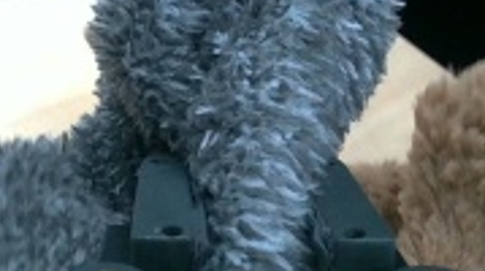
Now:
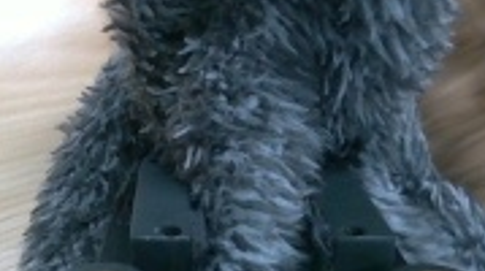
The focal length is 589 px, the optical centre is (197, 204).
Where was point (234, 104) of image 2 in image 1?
moved
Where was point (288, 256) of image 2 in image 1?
moved
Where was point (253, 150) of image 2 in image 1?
moved
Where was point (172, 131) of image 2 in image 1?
moved
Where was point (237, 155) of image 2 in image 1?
moved
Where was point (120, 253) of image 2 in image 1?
on the gripper
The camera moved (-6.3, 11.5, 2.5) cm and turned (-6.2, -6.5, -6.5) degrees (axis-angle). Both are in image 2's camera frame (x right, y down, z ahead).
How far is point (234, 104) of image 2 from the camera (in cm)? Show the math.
Match in image 1: it moved, so can't triangulate
Depth by eye ≈ 9.4 cm
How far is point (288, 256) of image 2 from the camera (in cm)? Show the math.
Match in image 1: it moved, so can't triangulate
Depth by eye ≈ 8.6 cm
